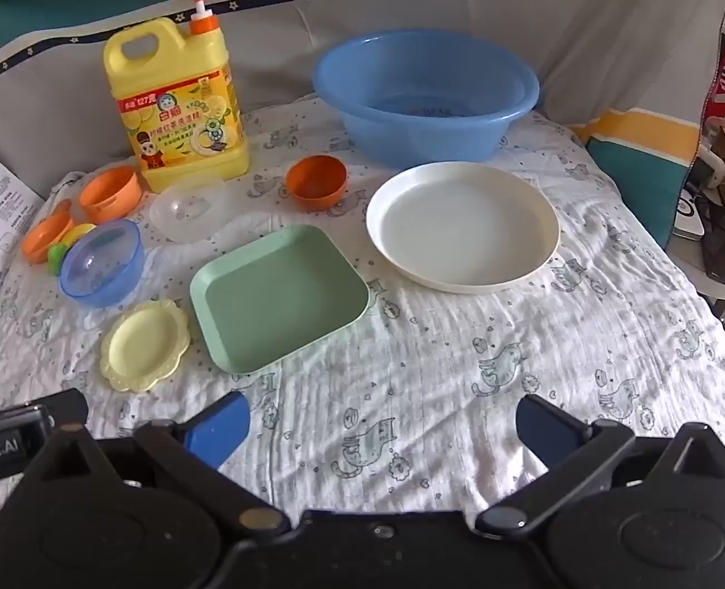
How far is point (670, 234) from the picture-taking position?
1.391ft

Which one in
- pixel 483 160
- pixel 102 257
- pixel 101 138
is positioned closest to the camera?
pixel 102 257

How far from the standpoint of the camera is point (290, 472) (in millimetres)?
263

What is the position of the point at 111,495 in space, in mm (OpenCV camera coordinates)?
(-43, 33, 54)

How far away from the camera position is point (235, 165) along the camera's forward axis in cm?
49.3

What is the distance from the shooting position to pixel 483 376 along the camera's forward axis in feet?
0.966

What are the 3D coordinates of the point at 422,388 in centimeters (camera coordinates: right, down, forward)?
(4.3, 6.8, 29.4)

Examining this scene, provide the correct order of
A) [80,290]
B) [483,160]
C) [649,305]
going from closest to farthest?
[649,305], [80,290], [483,160]

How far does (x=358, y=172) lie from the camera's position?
0.474 meters

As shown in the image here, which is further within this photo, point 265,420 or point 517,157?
point 517,157

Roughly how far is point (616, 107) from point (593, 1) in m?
0.170

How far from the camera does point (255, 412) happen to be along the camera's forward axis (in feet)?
0.966

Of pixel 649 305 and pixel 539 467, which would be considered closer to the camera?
pixel 539 467

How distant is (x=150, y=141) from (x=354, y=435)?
1.378ft

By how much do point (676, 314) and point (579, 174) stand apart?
0.227 metres

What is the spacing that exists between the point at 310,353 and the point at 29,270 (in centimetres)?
44.6

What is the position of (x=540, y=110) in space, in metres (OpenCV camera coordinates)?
(0.288, -0.303, 0.585)

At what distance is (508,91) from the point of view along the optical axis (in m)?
0.469

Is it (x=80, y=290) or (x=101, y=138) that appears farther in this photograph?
(x=101, y=138)

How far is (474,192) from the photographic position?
17.28 inches

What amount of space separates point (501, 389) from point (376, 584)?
0.264 meters

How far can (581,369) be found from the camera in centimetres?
28.6

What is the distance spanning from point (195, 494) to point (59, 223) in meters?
0.606
